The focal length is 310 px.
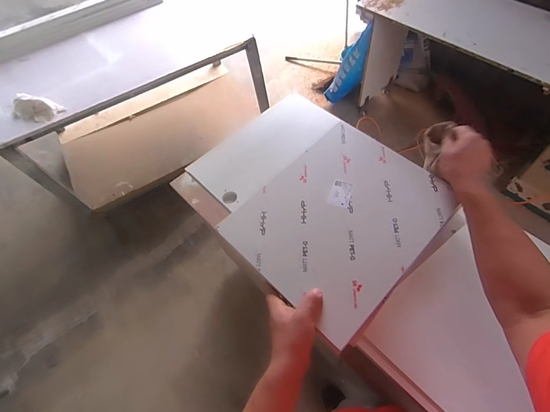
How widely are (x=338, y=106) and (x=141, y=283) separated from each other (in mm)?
1844

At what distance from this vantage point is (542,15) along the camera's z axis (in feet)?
4.46

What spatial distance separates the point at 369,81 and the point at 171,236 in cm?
174.0

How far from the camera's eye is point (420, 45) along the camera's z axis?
221.9 cm

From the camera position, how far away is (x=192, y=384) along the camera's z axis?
155.7 cm

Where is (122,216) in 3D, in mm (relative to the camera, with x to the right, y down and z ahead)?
(-916, 64, 1982)

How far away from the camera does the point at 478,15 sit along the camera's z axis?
1418 millimetres

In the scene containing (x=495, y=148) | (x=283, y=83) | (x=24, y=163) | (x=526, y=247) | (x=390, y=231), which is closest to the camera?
(x=526, y=247)

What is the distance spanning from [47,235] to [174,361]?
1.15 meters

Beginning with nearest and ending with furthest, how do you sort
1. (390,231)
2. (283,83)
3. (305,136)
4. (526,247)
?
(526,247), (390,231), (305,136), (283,83)

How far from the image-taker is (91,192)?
193.9 cm

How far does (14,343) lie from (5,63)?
1441 millimetres

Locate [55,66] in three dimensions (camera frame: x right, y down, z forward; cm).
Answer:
(-109.7, -70.2, 166.8)

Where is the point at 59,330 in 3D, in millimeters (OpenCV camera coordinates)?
(-1159, 674, 1793)

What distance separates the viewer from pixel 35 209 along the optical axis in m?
2.14

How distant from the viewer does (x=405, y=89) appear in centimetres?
245.7

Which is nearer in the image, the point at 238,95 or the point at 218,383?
the point at 218,383

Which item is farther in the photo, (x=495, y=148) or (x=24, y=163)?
(x=495, y=148)

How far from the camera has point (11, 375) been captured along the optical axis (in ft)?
5.52

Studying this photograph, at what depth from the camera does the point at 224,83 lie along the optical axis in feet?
8.15

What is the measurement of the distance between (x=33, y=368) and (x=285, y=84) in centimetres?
245.9

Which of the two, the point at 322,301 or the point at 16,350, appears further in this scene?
the point at 16,350

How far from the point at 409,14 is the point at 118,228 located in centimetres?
201.8
